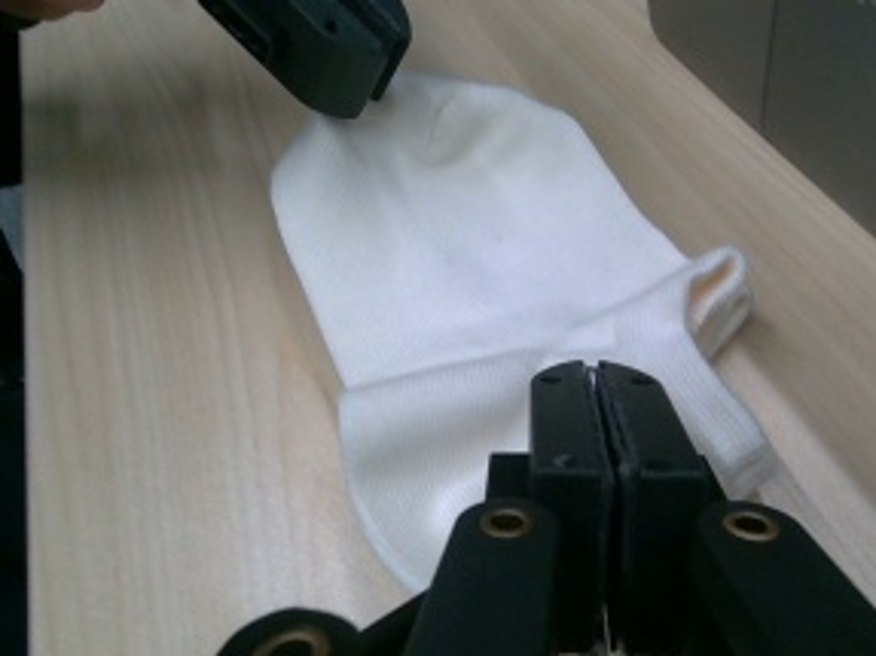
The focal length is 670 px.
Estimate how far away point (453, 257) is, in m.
0.16
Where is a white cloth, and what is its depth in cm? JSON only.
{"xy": [486, 266], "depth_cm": 15.1}
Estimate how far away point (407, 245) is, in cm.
16.5
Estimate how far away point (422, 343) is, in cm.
14.6
